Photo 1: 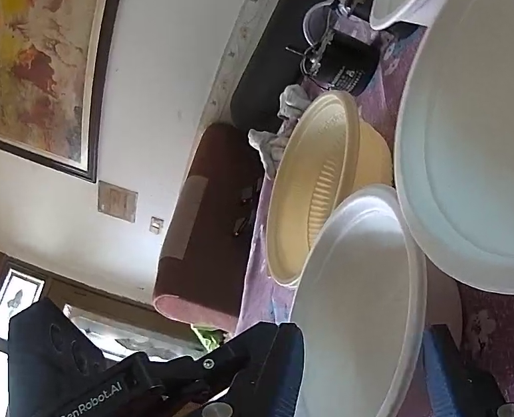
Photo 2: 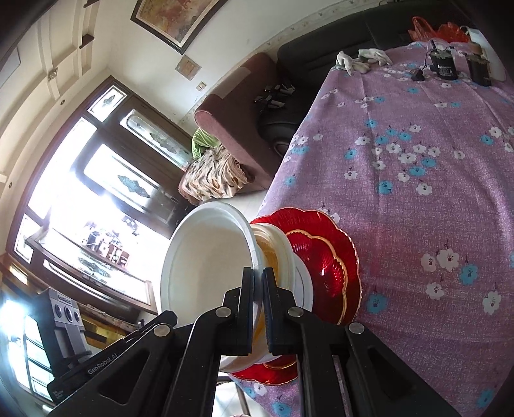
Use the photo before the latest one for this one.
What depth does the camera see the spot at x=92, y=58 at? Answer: 1.92m
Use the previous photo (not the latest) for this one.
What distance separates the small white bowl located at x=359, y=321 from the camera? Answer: 0.22m
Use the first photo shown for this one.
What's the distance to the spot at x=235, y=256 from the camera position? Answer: 1.61m
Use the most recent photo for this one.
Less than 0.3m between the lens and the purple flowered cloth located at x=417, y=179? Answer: yes
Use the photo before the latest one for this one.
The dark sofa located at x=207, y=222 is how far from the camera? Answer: 1.67m
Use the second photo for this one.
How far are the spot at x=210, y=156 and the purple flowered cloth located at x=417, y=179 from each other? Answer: 2.31m
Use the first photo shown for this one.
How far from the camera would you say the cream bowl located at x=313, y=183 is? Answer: 0.36m
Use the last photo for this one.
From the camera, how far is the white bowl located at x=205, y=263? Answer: 0.22m
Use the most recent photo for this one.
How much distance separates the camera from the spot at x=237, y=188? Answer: 1.81m
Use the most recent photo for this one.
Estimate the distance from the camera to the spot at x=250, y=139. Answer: 1.32m
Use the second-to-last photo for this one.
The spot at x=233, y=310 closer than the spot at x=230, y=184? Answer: yes
